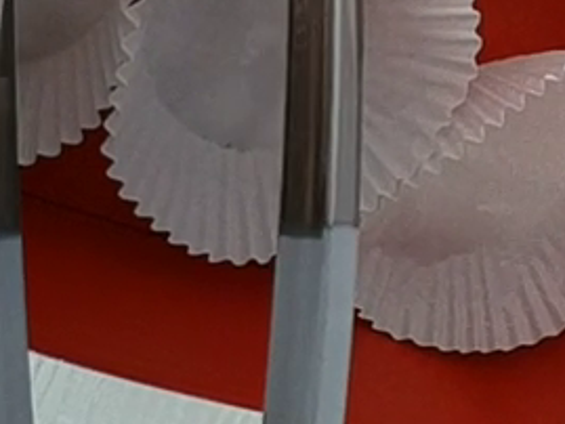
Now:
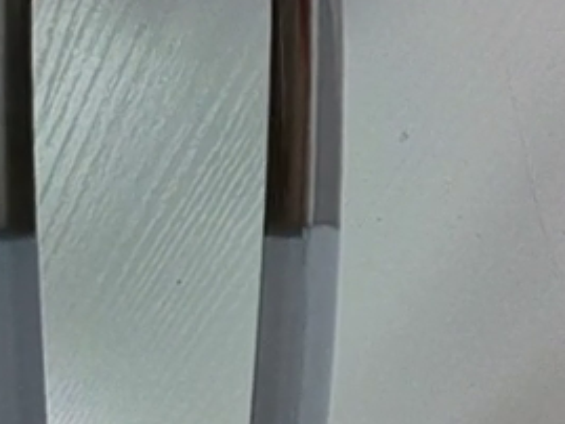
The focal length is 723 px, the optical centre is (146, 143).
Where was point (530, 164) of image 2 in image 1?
out of view
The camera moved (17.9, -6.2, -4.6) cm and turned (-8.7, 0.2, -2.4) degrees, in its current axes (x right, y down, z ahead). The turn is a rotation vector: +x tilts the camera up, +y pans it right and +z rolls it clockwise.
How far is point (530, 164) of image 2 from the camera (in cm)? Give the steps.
Same point in image 1: out of view, so can't triangulate
Depth by eye ≈ 18.4 cm
